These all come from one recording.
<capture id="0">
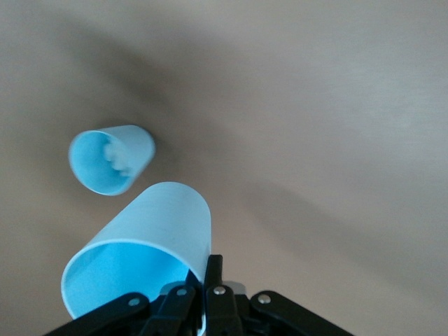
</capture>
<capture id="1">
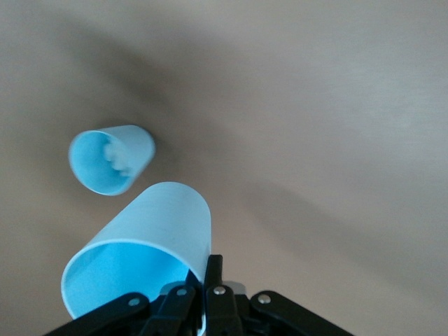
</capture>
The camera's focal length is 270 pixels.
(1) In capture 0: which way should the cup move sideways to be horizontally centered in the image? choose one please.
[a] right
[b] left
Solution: a
